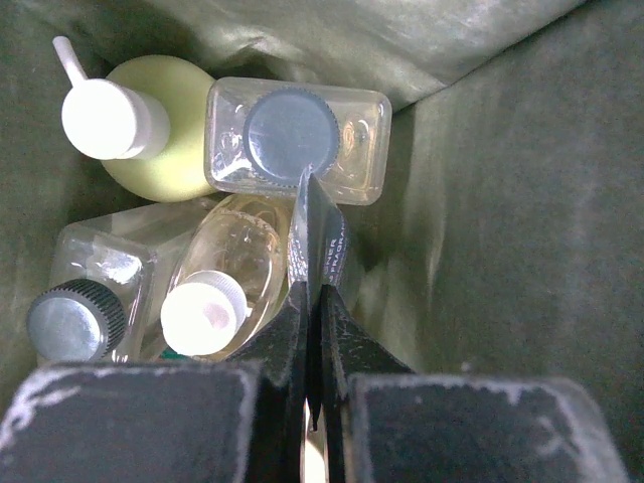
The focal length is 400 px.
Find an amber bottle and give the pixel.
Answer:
[231,247]

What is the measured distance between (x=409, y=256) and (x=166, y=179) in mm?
128

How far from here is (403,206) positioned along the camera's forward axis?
20.7 centimetres

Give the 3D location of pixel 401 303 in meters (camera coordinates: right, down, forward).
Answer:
(0.042, 0.030, 0.203)

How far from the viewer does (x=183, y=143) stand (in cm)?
19.0

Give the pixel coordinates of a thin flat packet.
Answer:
[318, 236]

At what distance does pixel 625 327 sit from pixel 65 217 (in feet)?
0.800

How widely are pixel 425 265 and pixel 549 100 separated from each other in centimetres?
9.3

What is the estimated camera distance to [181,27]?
0.188 metres

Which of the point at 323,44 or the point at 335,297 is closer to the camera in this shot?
the point at 335,297

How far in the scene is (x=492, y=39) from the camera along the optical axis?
8.4cm

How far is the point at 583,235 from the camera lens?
7.5 centimetres

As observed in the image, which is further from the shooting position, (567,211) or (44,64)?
(44,64)

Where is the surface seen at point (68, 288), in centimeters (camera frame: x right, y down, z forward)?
(-10.2, 1.8, 15.8)

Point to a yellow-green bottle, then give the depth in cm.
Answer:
[171,151], 18.9 cm

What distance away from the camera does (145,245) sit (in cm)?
17.6

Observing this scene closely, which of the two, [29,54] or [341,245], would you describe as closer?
[341,245]

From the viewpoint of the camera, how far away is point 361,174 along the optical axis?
157mm

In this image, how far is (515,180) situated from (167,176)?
16.3 cm

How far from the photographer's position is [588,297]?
7.4cm
